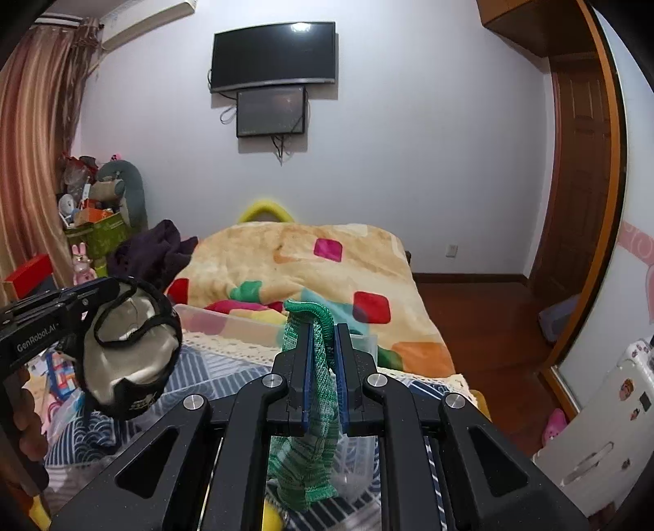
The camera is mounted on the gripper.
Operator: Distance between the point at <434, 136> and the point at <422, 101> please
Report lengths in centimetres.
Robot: 23.3 cm
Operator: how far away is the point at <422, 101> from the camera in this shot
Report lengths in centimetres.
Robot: 116.2 cm
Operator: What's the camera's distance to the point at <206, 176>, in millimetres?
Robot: 1380 mm
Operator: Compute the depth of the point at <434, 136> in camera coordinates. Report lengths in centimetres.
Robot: 126.0 cm
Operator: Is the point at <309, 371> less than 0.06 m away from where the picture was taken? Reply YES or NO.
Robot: NO
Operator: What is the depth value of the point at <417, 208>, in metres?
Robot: 1.479 m
